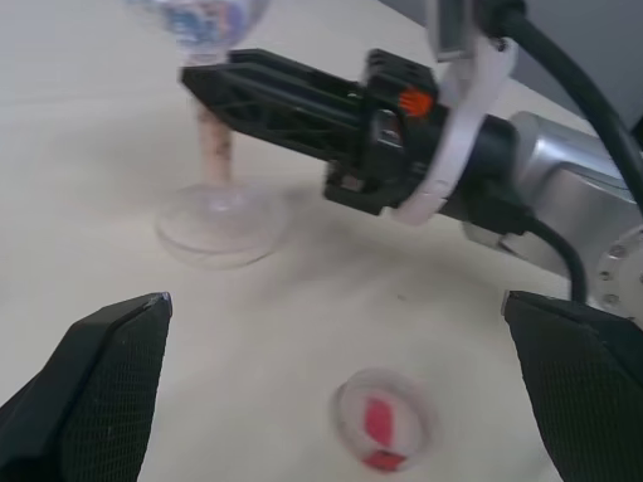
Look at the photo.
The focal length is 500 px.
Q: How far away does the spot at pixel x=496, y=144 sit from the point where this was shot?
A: 20 cm
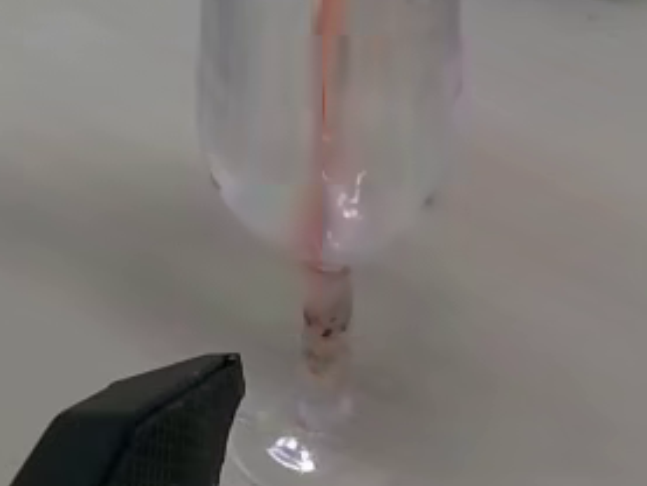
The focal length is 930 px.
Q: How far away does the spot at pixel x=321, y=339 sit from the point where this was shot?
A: 28 cm
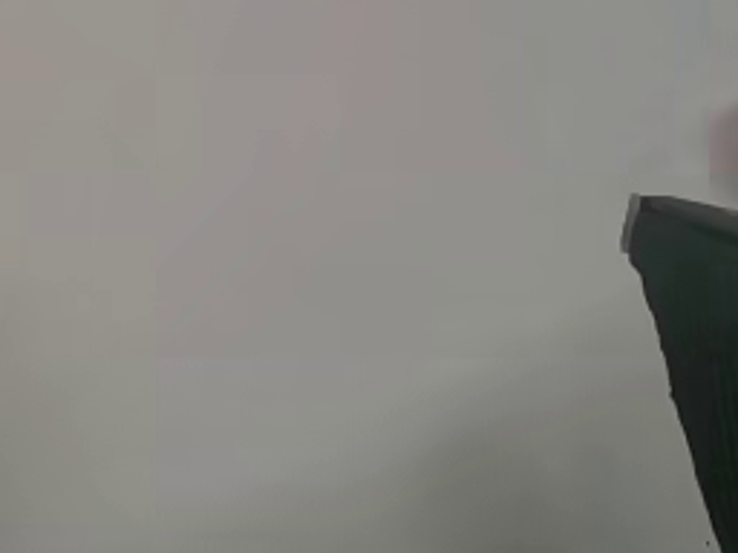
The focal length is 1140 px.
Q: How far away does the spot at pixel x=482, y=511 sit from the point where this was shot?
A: 11 cm
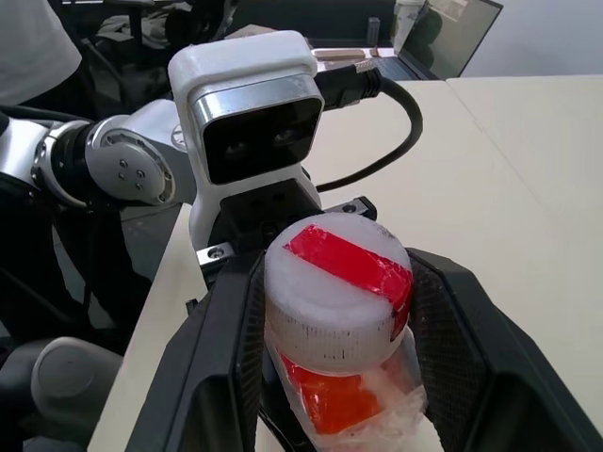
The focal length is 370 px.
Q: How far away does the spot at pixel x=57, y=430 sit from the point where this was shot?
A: 36 cm
